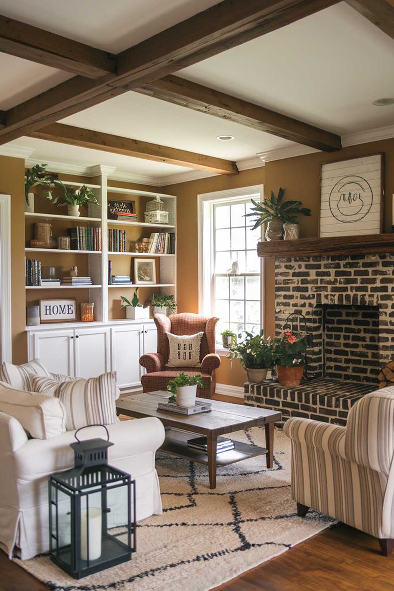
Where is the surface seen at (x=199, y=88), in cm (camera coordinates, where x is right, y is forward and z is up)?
(2, 391, 146)

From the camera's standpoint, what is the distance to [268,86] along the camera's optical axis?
3950 millimetres

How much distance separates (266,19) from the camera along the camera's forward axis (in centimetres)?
258

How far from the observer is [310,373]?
5.53 meters

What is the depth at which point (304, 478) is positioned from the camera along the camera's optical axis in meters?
3.12

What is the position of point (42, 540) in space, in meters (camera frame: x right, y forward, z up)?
(-0.77, 2.76, -1.22)

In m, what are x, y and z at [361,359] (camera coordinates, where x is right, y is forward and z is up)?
(1.58, 5.36, -0.62)

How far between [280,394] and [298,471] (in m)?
1.98

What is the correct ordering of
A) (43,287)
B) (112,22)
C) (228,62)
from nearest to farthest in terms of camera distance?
1. (112,22)
2. (228,62)
3. (43,287)

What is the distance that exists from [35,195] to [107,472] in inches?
173

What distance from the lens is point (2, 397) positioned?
3.00 meters

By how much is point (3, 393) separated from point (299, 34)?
2.57 m

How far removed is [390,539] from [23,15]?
321cm

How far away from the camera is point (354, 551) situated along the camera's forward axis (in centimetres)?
282

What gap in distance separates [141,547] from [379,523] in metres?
1.20

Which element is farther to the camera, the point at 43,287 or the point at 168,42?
the point at 43,287

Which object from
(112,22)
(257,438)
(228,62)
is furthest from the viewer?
(257,438)

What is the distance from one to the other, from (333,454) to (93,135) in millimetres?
3575

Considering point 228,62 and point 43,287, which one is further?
point 43,287

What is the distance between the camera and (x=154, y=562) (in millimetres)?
2684

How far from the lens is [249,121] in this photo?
4.42 m

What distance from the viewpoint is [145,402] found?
4.39 m
